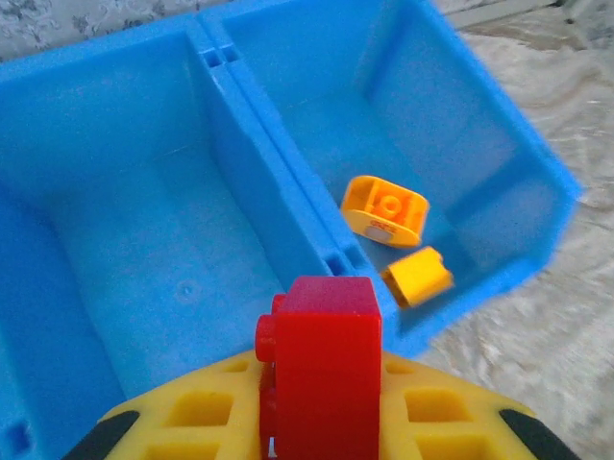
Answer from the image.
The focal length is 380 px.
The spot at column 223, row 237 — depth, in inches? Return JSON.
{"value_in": 11.4}
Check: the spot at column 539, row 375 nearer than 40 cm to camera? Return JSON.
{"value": true}
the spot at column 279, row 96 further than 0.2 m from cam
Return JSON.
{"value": true}
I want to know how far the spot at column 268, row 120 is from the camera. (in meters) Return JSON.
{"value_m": 0.203}
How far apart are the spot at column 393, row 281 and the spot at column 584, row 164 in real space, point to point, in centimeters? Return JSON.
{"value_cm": 26.3}
